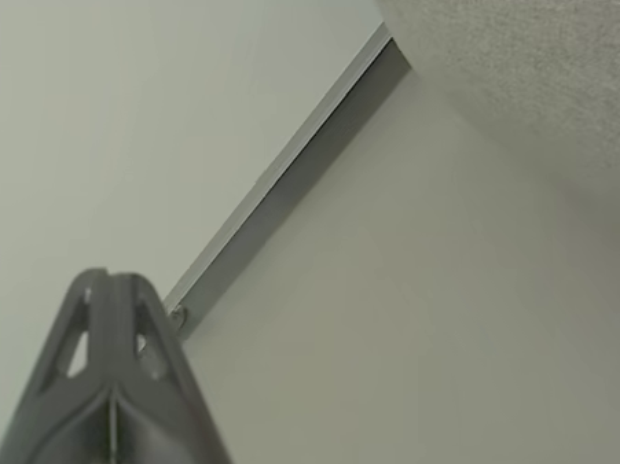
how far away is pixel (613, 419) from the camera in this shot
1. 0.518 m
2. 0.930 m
1
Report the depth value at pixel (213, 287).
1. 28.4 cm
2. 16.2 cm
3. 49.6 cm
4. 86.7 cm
4
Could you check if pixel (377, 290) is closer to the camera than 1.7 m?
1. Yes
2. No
1
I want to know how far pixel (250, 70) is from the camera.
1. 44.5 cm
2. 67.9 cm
2
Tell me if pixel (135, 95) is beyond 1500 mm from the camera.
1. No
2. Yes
1
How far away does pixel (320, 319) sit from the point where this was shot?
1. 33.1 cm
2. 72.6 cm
2
